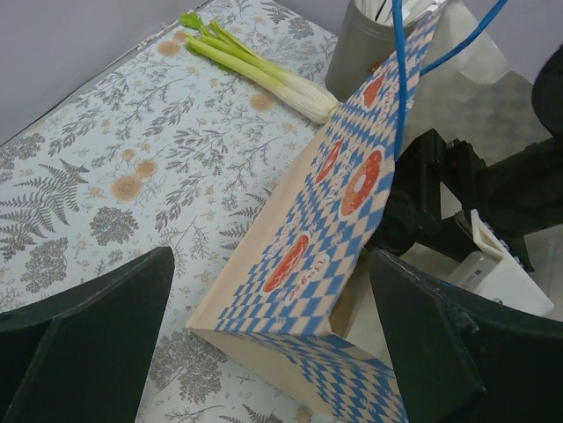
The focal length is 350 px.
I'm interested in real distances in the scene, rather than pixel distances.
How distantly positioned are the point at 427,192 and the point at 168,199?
0.361m

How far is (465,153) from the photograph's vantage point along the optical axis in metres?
0.265

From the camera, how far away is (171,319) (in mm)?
423

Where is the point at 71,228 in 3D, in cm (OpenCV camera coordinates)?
(-27.1, 1.9, 45.7)

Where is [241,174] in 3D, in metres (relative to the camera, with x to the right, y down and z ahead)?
(-0.050, -0.061, 0.524)

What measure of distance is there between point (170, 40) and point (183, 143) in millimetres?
233

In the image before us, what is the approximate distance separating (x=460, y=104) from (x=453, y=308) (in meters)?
0.284

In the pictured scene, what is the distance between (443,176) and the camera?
0.859 feet

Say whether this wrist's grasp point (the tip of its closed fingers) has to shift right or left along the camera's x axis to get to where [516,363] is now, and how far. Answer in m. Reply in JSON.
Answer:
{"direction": "right", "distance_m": 0.044}

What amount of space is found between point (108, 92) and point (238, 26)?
284 millimetres

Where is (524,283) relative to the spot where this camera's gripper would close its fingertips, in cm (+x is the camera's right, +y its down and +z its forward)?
(14.2, 2.1, 4.2)

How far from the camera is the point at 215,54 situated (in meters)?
0.599

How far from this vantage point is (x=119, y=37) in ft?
1.928

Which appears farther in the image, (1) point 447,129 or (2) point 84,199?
(2) point 84,199

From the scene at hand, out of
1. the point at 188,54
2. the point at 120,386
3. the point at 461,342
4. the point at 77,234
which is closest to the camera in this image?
the point at 461,342

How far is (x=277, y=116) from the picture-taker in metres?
0.581

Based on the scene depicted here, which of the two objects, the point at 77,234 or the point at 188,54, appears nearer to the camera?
the point at 77,234

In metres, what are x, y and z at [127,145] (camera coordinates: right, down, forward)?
(-0.224, -0.105, 0.523)

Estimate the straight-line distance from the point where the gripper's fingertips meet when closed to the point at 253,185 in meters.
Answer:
0.376

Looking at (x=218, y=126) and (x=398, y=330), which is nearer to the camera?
(x=398, y=330)

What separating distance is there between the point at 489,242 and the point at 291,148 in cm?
38.4

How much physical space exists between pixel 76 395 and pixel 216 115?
20.94 inches

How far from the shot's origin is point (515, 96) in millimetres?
278

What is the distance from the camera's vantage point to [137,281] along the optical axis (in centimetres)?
11.2

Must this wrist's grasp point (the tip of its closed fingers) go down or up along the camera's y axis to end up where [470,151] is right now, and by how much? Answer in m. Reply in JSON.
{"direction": "up", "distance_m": 0.067}

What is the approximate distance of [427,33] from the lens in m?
0.230

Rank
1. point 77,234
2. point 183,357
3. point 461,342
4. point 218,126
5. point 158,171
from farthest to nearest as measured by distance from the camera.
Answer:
1. point 218,126
2. point 158,171
3. point 77,234
4. point 183,357
5. point 461,342
